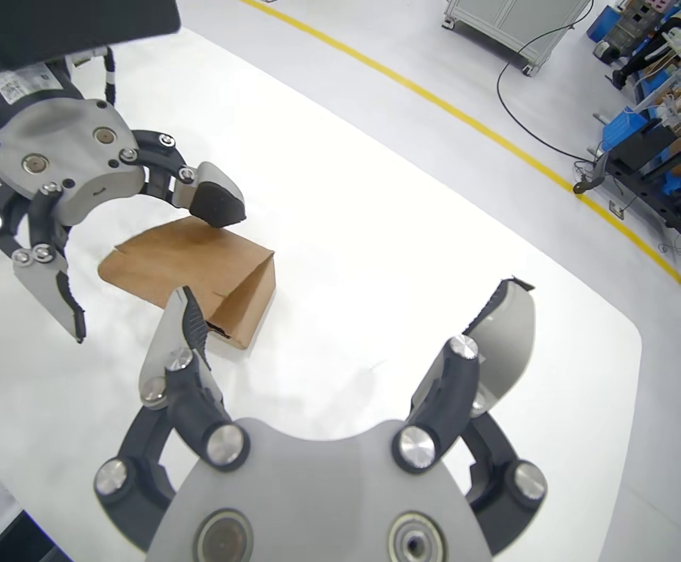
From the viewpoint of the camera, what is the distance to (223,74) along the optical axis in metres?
0.42

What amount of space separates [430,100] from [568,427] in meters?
1.95

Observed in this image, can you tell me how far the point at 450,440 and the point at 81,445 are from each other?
1.034 ft

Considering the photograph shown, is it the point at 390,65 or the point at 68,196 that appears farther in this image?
the point at 390,65

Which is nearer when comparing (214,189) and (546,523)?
(214,189)

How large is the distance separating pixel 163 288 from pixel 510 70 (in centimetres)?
319.6

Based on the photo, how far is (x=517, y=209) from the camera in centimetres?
136.2

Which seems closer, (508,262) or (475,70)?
(508,262)

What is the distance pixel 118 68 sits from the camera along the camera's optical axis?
0.39 metres

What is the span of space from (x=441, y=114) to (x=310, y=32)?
113.7 cm

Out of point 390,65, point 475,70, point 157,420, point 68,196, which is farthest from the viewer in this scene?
point 475,70

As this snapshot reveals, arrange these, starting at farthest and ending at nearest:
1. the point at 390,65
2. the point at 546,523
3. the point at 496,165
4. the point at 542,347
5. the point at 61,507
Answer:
the point at 390,65
the point at 496,165
the point at 542,347
the point at 546,523
the point at 61,507

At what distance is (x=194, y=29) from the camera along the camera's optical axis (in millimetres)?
1594

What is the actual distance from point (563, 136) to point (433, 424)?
271.7 centimetres

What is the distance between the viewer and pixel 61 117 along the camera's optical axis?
5.29 inches

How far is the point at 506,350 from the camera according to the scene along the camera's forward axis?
0.253 feet

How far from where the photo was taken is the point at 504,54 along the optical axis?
7.376ft

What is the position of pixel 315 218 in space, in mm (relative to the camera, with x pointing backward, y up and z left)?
(-340, 71, 17)

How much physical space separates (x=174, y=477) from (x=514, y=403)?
367mm

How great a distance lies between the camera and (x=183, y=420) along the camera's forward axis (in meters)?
0.07

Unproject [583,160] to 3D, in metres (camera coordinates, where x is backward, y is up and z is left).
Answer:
(-1.706, 0.820, -1.874)

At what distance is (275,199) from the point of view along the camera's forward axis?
0.34m

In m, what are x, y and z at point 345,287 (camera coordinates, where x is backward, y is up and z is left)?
(-0.312, -0.017, -0.020)
